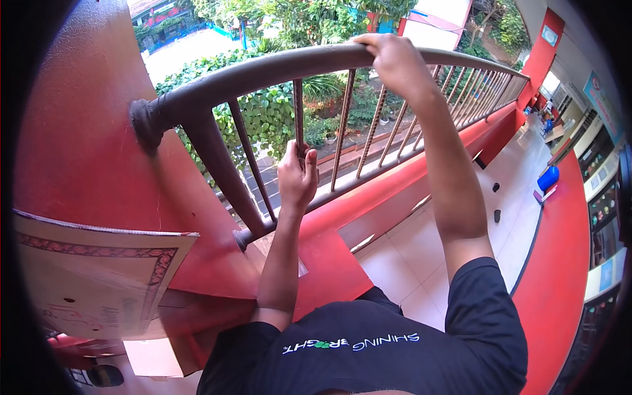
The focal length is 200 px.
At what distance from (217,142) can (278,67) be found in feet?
0.43

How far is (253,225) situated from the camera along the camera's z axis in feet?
1.59

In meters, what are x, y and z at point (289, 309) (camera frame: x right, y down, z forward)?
(-0.074, 0.245, 0.384)

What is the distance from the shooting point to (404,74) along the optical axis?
192 millimetres

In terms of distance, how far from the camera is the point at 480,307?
16.1 cm

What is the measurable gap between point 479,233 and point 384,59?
0.895 ft

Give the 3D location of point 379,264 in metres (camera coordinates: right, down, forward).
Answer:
(0.514, 0.631, 1.745)

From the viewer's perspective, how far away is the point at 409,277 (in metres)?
1.65

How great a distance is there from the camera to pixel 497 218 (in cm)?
195.7

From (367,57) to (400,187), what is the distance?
60.5cm

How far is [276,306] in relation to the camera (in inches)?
14.43

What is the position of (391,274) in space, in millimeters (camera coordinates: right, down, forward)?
(622, 712, 1683)

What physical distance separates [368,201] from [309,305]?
404mm

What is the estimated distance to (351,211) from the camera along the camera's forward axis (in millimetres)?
685

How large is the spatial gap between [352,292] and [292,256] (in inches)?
10.61

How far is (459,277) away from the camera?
0.22 m

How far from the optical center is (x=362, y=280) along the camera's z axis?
579mm
